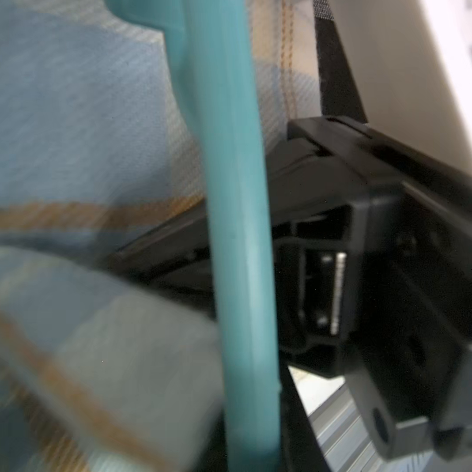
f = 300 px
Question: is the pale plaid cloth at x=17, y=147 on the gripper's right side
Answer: no

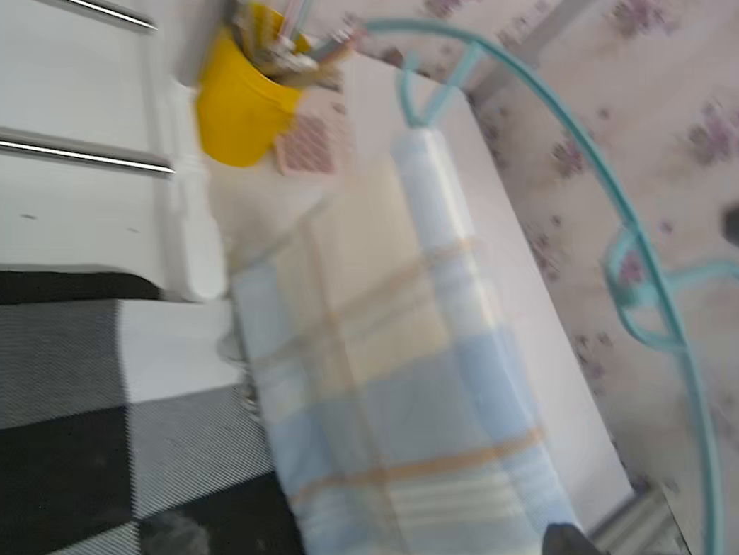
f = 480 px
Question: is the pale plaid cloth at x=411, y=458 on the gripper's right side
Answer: yes

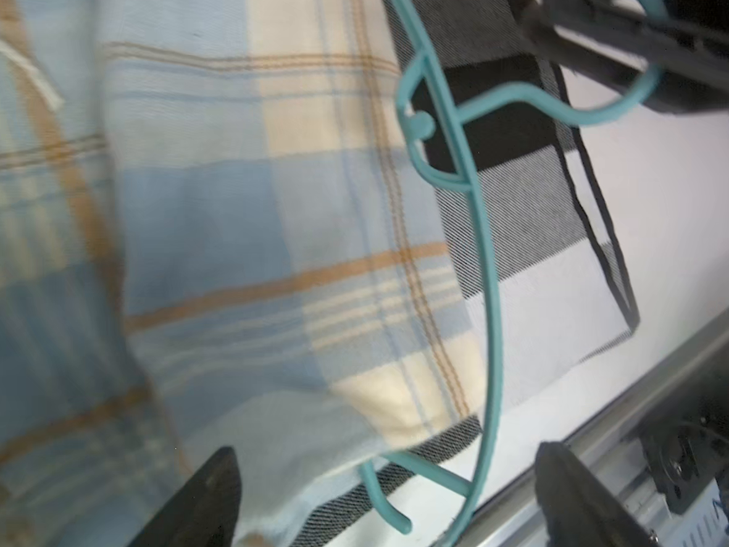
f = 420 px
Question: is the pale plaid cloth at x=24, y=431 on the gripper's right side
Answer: no

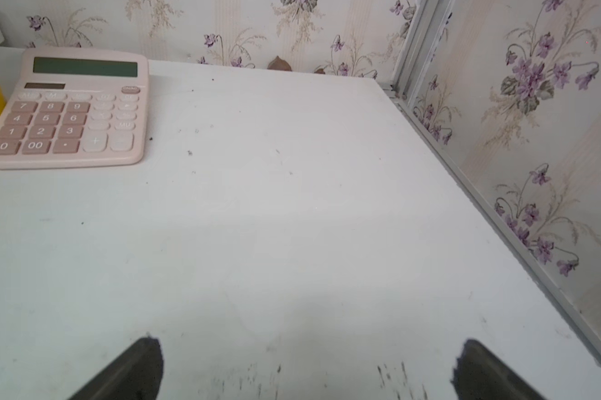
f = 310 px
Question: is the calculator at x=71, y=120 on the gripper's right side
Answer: no

